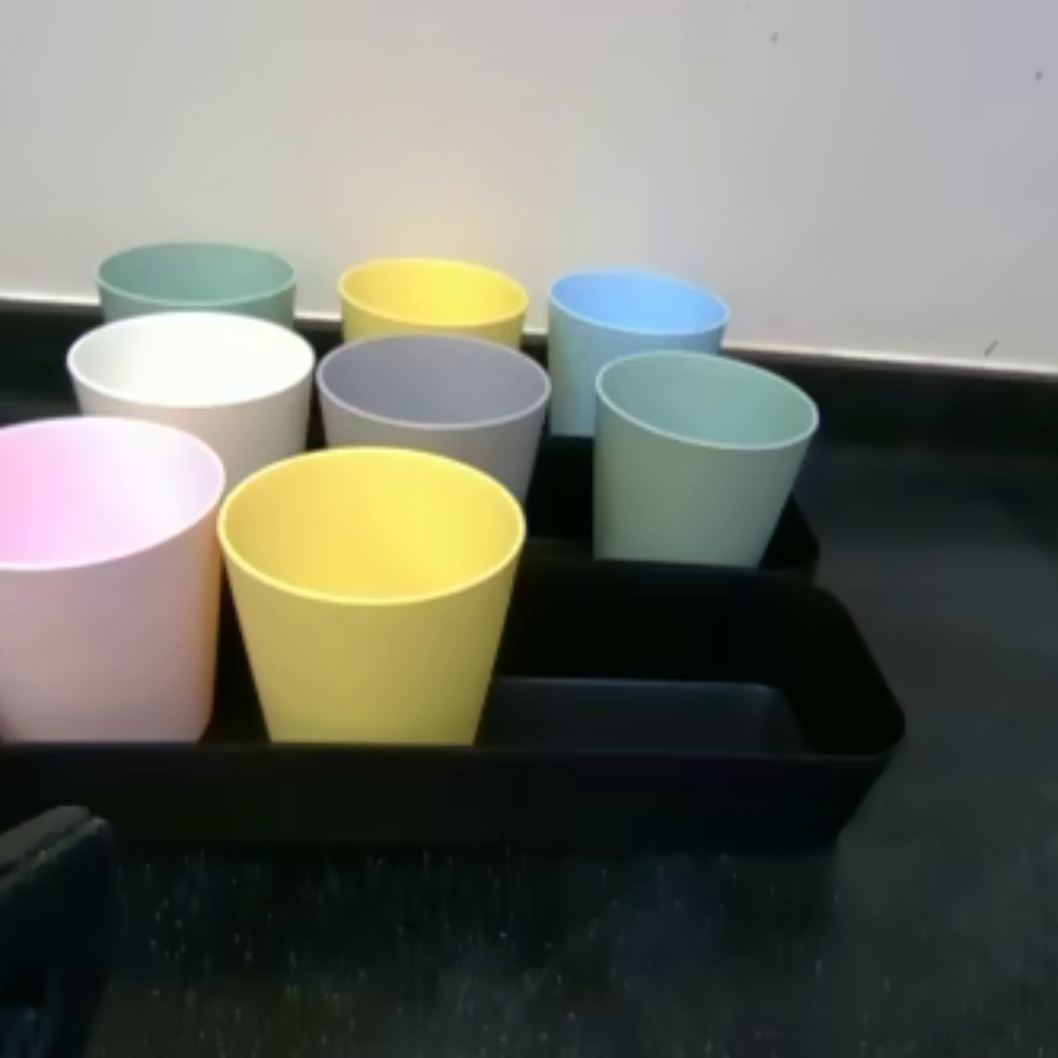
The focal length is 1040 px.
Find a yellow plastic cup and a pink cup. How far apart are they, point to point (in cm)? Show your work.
Yellow plastic cup: pixel (374, 530), depth ≈ 31.4 cm
Pink cup: pixel (55, 514), depth ≈ 30.0 cm
Gap across the image ≈ 9.1 cm
Depth gap = 31.4 - 30.0 = 1.4 cm
Straight-line distance = sqrt(gap across the image^2 + depth gap^2) = sqrt(9.1^2 + 1.4^2) = 9.2 cm
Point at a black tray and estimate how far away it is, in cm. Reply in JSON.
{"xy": [693, 715], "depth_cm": 35.2}
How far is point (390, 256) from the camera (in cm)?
50.8
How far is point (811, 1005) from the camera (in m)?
0.27
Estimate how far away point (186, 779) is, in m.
0.27
